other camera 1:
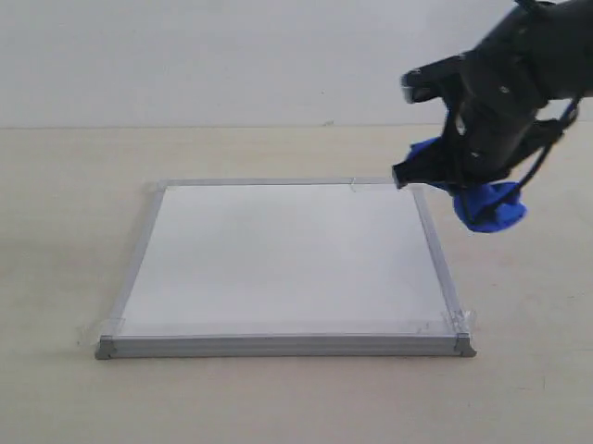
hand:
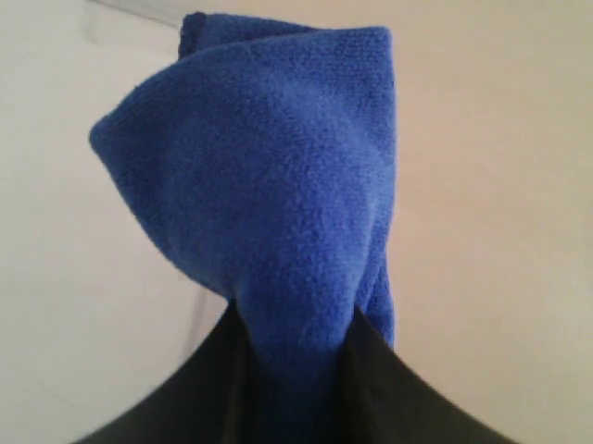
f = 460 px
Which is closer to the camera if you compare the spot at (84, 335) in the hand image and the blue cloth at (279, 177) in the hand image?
blue cloth at (279, 177) in the hand image

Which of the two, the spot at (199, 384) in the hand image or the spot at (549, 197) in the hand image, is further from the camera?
spot at (549, 197) in the hand image

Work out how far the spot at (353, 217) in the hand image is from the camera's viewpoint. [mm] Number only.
95

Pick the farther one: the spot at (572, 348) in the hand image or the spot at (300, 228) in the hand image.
spot at (572, 348) in the hand image

